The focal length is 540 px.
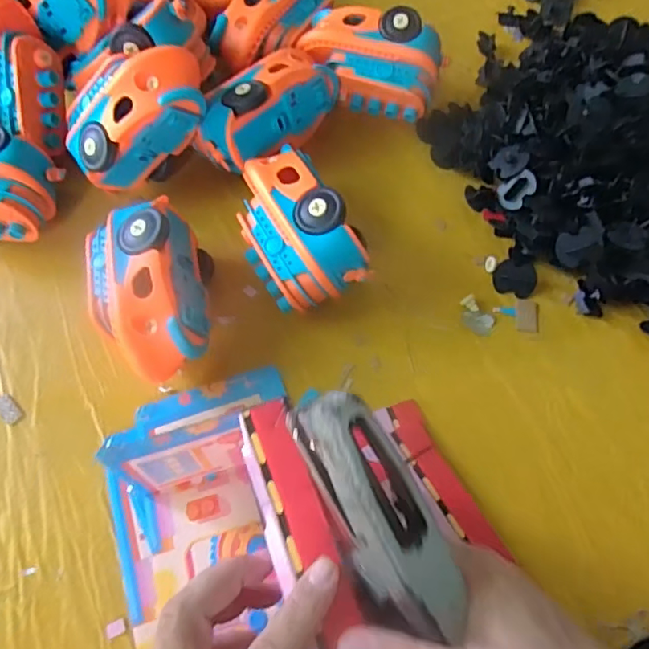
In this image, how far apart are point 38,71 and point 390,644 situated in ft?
1.655

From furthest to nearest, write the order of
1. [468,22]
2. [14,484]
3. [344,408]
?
[468,22] > [14,484] > [344,408]

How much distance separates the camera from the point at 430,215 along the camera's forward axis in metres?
0.482

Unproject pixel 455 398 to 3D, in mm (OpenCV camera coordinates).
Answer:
(98, 55, 404)

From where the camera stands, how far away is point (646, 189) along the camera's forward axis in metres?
0.433

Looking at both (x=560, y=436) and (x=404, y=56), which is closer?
(x=560, y=436)

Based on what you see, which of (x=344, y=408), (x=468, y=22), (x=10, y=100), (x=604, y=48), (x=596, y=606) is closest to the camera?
(x=344, y=408)

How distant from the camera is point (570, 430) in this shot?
0.391 meters

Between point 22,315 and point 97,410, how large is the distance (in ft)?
0.362

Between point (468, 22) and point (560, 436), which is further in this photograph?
point (468, 22)

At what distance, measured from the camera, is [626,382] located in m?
0.406

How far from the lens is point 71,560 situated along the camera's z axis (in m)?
0.356

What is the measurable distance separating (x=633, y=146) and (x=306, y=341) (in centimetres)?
31.4

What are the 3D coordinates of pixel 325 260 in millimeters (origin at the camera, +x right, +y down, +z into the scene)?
(1, -46, 389)

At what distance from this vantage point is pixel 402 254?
463mm

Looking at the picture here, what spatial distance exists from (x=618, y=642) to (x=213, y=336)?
0.335 metres

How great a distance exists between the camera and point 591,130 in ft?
1.512

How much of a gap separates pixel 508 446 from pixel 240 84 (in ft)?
1.171

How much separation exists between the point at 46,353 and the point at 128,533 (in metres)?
0.160

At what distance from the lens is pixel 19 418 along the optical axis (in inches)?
15.76

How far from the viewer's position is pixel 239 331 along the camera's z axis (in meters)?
0.432

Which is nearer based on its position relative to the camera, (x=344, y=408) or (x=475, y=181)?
(x=344, y=408)

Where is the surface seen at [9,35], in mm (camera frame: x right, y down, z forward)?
(-267, -244, 459)
